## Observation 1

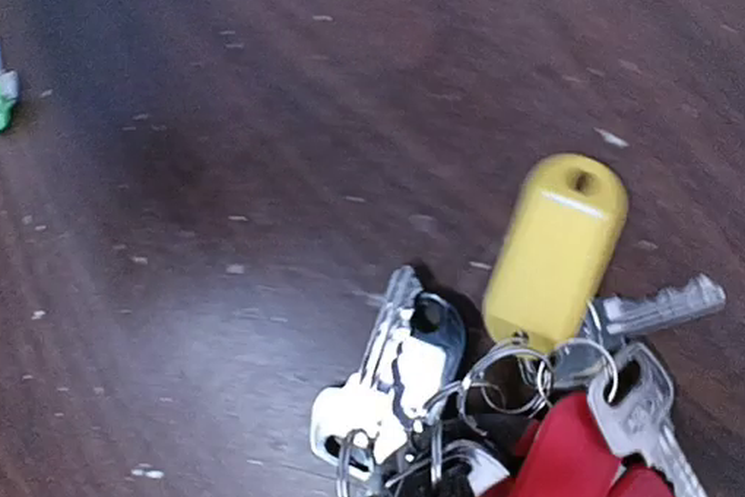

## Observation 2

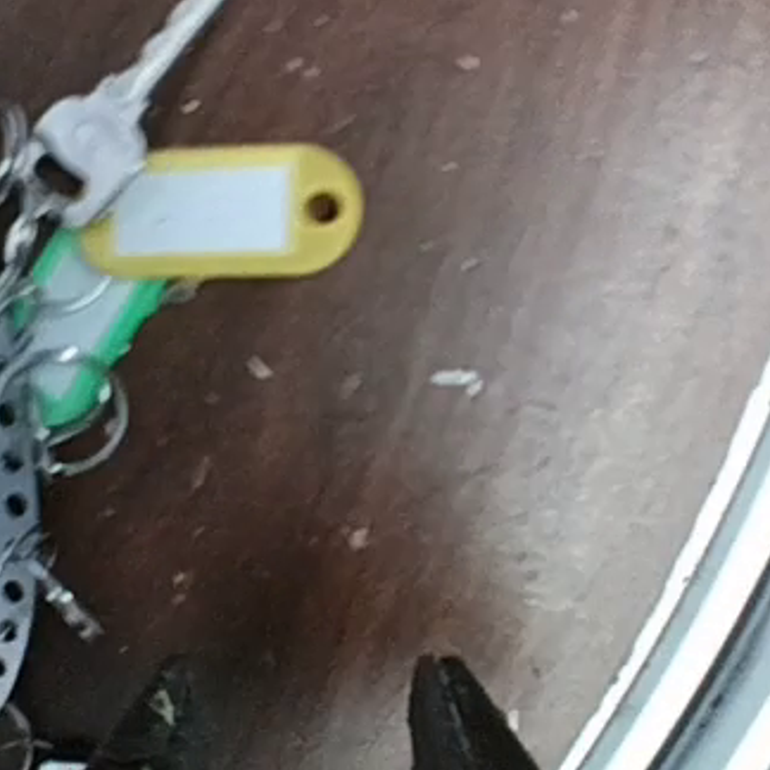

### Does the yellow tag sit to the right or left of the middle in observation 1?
Right.

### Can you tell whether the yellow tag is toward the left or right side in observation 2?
Left.

